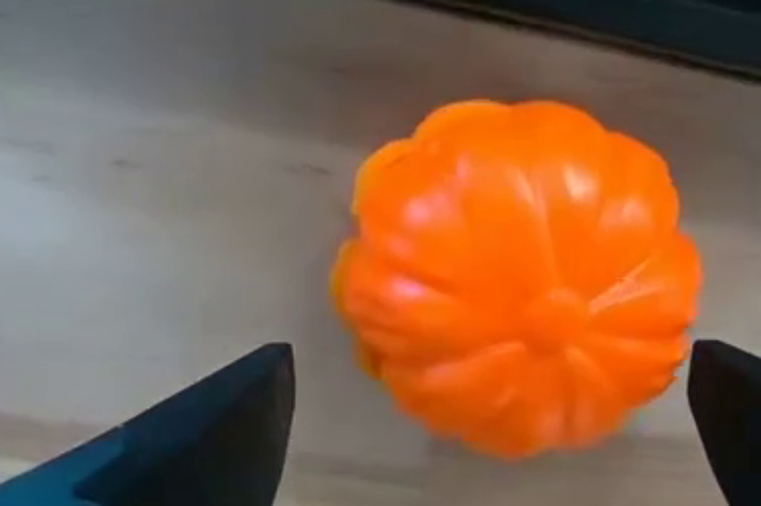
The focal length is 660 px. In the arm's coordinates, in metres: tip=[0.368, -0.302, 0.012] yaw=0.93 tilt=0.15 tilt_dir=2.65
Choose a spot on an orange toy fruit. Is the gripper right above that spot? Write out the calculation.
Orange toy fruit: at (517, 274)
Spot straight below the gripper: (499, 371)
Offset right in the picture ≈ 0.001 m
Offset up in the picture ≈ 0.022 m
Picture right, in the arm's axes = (cos(yaw), sin(yaw)) = (cos(0.93), sin(0.93)) = (0.598, 0.802)
Picture up, in the arm's axes = (-sin(yaw), cos(yaw)) = (-0.802, 0.598)
Move = offset right * picture right + offset up * picture up = 0.001 * (0.598, 0.802) + 0.022 * (-0.802, 0.598) = (-0.017, 0.014) m
Goal = tip + move = (0.368, -0.302) + (-0.017, 0.014) = (0.351, -0.288) m
Distance to move = sqrt((-0.017)^2 + 0.014^2) = 0.022 m
Lined up (within 0.02 m)? 0.022 >= 0.02, so no
